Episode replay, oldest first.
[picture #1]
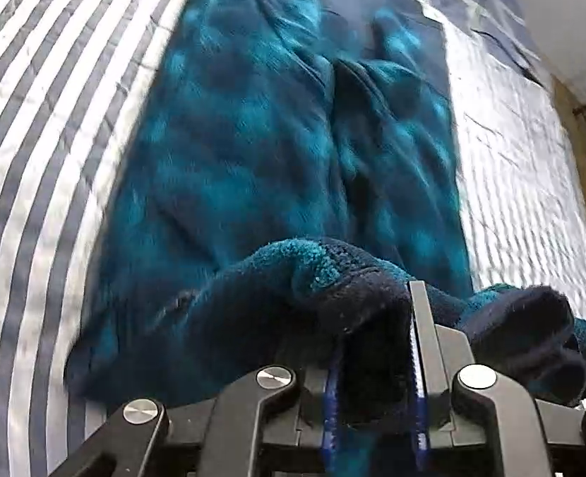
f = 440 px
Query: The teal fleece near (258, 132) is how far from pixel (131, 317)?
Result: That's roughly 136 mm.
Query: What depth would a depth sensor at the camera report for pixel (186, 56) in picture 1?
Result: Its depth is about 261 mm.
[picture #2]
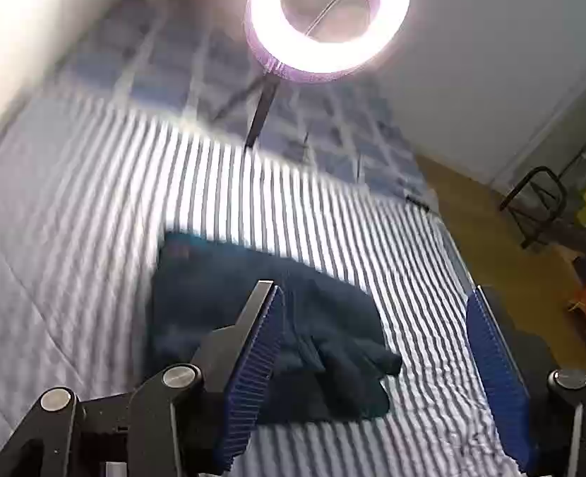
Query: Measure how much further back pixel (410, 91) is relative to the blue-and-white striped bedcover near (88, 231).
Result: Looks like 1495 mm.
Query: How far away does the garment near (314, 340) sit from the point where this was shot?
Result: Its depth is about 516 mm.
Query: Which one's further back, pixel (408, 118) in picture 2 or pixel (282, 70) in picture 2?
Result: I think pixel (408, 118) in picture 2.
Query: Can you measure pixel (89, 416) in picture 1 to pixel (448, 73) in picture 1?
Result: Close to 515 mm.
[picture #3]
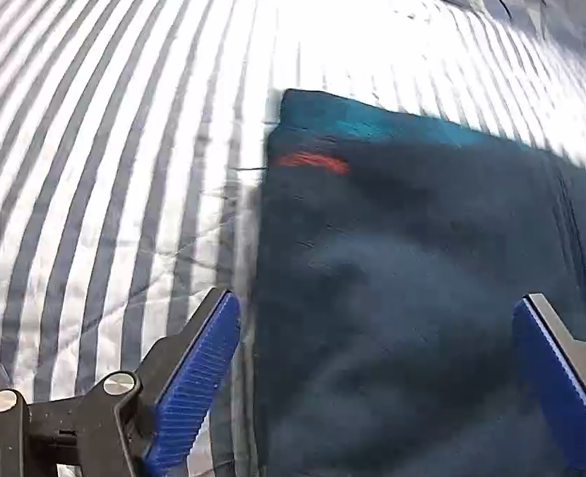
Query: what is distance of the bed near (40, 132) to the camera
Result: Roughly 235 mm.
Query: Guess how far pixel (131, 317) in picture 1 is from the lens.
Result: It's 205 mm away.
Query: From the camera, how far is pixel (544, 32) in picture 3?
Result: Approximately 576 mm.
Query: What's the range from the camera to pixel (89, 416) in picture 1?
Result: 198 mm or so.
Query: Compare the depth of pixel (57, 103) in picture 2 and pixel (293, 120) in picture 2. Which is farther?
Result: Pixel (293, 120) in picture 2, by depth.
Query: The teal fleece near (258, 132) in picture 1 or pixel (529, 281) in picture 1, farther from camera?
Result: Pixel (529, 281) in picture 1 is more distant.
